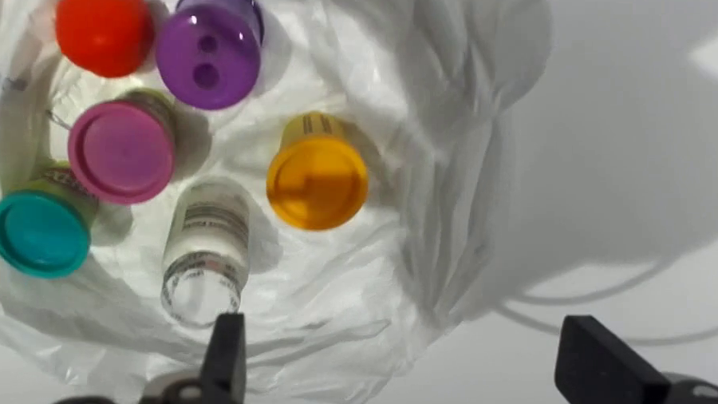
(1) gripper aperture needed for the orange cup near x=317, y=181? Use centimetres.
Solution: 5.1 cm
(2) The pink cup near x=123, y=152 less wide than 10 cm?
Solution: yes
(3) I'm about to grab the white bottle. How wide is it? Use centimetres.
Solution: 4.2 cm
(4) Give the depth of the purple cup near x=211, y=55 relative to the camera. Use centimetres.
Solution: 25.1 cm
(5) For this image, determine the depth of the white bottle. Use centimetres.
Solution: 30.1 cm
